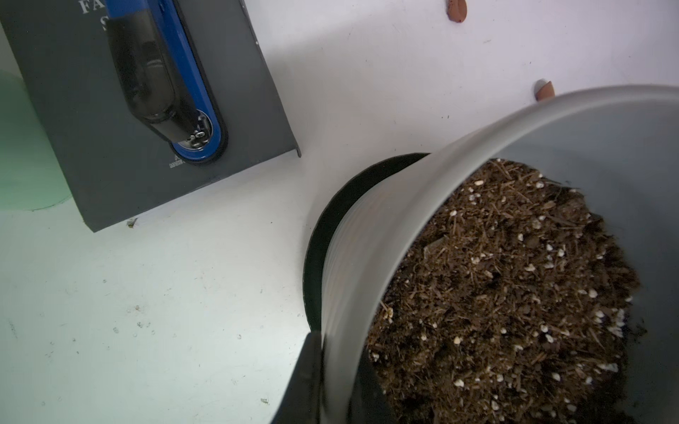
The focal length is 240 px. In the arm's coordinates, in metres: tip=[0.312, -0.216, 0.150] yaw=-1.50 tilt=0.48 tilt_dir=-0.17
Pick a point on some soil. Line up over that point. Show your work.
Soil: pixel (498, 336)
Where the gripper would land: (335, 343)
Offset right in the picture: about 0.113 m
Offset up in the picture: about -0.029 m, ignoring height (the point only appears above the landing spot because of the viewpoint)
Picture right, in the arm's axes = (cos(yaw), sin(yaw)) = (cos(-1.50), sin(-1.50)) = (0.071, -0.997)
Picture up, in the arm's axes = (-sin(yaw), cos(yaw)) = (0.997, 0.071)
Move = offset right * picture right + offset up * picture up = 0.113 * (0.071, -0.997) + (-0.029) * (0.997, 0.071) = (-0.021, -0.115) m
Goal = tip + move = (0.312, -0.216) + (-0.021, -0.115) = (0.291, -0.331) m
Distance to move = sqrt((-0.021)^2 + (-0.115)^2) = 0.117 m
Already lined up (within 0.02 m)? 0.117 >= 0.02, so no
